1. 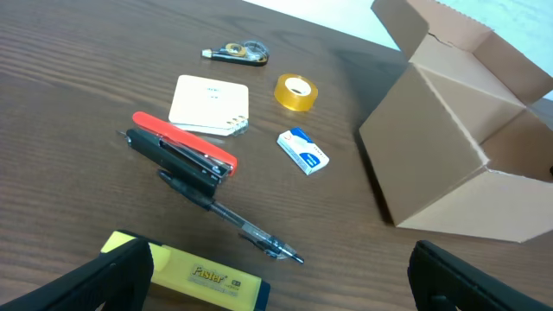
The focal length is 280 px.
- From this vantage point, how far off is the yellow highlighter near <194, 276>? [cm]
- About 19.0 centimeters from the camera.
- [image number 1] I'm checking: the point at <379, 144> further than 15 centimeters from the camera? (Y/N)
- Y
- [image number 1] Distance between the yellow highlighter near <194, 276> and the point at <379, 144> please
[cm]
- About 22.7 centimeters, straight-line.
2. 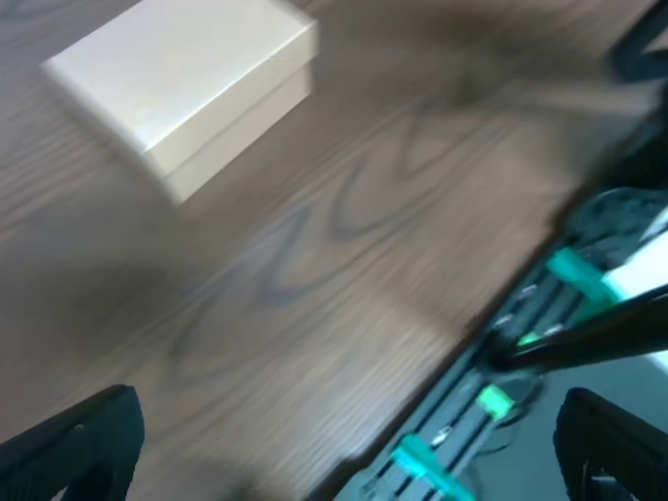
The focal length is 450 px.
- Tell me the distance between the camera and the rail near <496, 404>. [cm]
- Close to 38.8 centimeters.
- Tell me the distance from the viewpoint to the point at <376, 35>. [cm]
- Roughly 55.4 centimeters from the viewpoint.
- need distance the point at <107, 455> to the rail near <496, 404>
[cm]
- ~36.6 centimeters
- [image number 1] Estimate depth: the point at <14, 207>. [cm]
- The camera is 19.5 centimeters from the point at <14, 207>.
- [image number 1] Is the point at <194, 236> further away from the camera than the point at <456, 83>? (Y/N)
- N
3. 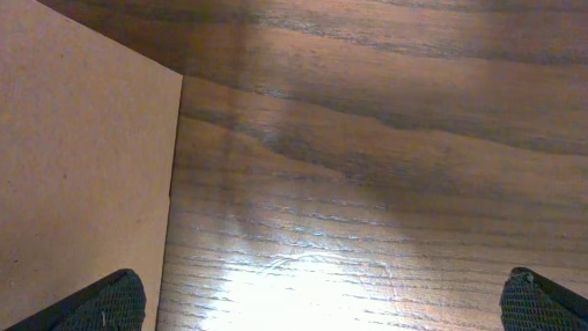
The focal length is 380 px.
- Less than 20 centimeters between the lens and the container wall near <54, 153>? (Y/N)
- Y
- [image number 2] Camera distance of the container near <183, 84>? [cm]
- Estimated at 38.6 centimeters.
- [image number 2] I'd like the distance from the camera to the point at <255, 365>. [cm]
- 41.0 centimeters from the camera.
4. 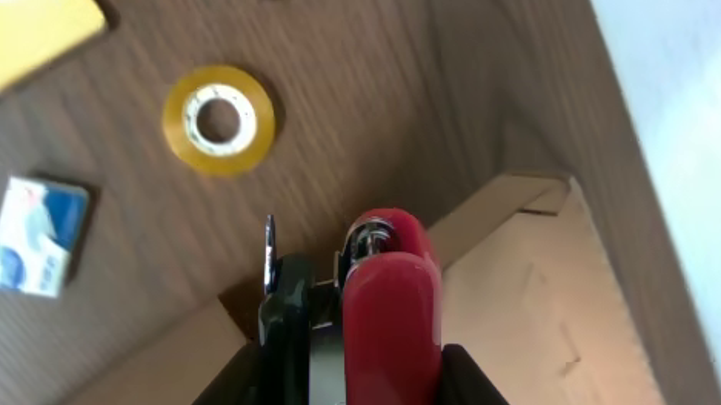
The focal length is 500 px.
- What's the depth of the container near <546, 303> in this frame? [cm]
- Maybe 24.6 centimeters.
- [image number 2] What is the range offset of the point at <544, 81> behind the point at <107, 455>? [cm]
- Depth difference is 45.6 centimeters.
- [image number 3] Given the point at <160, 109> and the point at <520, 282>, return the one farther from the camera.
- Looks like the point at <160, 109>.
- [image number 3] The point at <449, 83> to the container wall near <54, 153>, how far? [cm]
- 11.8 centimeters or so.
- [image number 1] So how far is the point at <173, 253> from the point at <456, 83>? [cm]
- About 32.9 centimeters, straight-line.
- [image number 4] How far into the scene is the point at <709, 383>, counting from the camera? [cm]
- That's 47.5 centimeters.
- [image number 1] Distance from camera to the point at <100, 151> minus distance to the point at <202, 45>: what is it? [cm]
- Close to -15.2 centimeters.
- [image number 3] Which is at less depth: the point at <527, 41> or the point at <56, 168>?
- The point at <56, 168> is closer to the camera.
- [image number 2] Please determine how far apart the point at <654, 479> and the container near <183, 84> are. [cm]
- roughly 40.6 centimeters
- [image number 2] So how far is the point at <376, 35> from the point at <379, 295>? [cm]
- My estimate is 33.0 centimeters.
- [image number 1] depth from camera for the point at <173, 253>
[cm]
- Approximately 19.4 centimeters.
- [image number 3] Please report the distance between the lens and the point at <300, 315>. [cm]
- It's roughly 13.7 centimeters from the lens.
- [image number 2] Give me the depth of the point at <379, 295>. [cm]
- Maybe 43.8 centimeters.
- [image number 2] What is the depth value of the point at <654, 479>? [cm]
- 6.5 centimeters.
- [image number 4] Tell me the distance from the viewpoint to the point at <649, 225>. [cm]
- The point at <649, 225> sits about 41.3 centimeters away.
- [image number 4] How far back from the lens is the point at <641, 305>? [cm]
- I'd estimate 42.2 centimeters.
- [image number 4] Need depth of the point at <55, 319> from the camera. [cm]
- Depth: 24.9 centimeters.
